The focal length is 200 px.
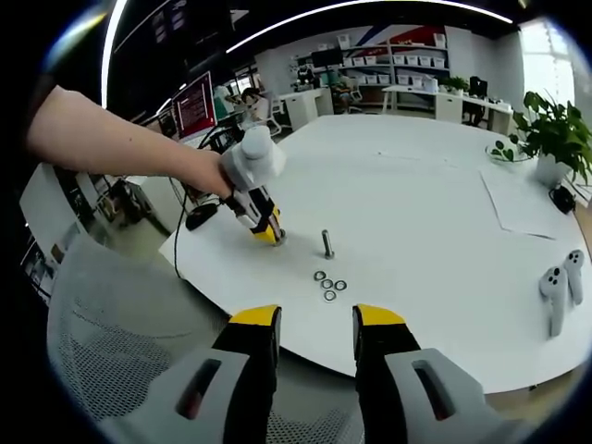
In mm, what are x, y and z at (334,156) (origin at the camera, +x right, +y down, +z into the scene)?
(84, -211, 612)

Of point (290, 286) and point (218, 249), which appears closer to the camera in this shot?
point (290, 286)

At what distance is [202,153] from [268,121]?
8.413 ft

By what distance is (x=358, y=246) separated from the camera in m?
0.326

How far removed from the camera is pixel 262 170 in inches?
9.12

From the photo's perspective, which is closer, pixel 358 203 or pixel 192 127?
pixel 358 203

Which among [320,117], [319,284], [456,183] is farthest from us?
[320,117]

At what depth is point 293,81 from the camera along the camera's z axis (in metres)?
4.457

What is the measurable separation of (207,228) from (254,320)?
0.456 m

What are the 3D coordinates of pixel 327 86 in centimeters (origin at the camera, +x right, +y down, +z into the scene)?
(39.9, -281.7, 337.4)

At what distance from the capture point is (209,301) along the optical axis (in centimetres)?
30.6

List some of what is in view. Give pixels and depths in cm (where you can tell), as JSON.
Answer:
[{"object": "ceiling light strip", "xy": [369, 0]}, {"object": "grey mesh office chair", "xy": [120, 370]}, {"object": "potted plant", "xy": [555, 134]}, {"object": "large round white worktop", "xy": [435, 222], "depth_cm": 32.2}]

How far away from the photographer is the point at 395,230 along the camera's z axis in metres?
0.333

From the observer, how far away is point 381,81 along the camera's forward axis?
12.775 ft

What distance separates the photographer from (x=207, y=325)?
26.9 cm

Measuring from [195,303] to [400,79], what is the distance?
5604 millimetres

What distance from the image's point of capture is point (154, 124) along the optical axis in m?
3.345

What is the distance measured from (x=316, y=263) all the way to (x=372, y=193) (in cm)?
21.5
